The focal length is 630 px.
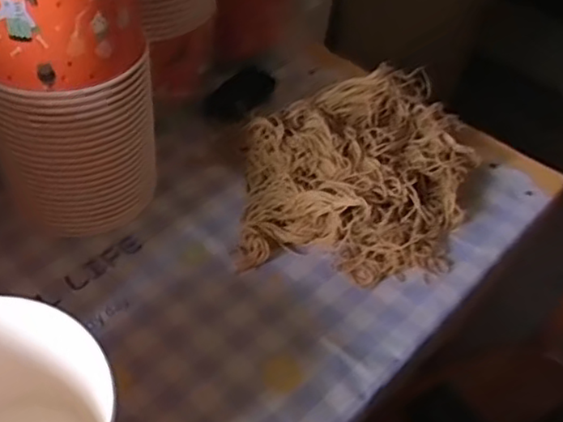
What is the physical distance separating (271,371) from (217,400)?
59 mm

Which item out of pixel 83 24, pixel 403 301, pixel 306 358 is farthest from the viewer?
pixel 403 301

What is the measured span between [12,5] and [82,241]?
0.252 m

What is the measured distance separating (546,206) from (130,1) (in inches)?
19.94

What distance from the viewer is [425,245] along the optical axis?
679 mm

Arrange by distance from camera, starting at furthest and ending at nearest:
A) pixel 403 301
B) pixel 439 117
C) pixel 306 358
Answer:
pixel 439 117 > pixel 403 301 > pixel 306 358

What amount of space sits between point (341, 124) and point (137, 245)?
0.273m

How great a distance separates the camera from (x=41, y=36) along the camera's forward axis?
495mm

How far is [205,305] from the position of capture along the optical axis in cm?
60.2

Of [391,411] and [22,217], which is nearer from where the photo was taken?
[22,217]

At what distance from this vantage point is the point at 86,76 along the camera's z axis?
52.3 centimetres

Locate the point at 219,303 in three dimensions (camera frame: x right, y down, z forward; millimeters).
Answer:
(-61, 91, 603)

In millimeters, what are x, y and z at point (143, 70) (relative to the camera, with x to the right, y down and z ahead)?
(-133, -133, 602)

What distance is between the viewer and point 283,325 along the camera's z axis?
1.974 feet

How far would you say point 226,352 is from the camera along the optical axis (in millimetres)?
573

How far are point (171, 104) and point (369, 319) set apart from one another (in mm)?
353

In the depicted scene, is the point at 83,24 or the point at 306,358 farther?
the point at 306,358

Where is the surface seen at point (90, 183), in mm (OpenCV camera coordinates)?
(-187, -26, 601)

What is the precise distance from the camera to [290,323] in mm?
604

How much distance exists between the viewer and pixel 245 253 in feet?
2.134

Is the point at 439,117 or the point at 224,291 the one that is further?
the point at 439,117

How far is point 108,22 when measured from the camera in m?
0.519

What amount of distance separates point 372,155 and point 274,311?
22.1 centimetres
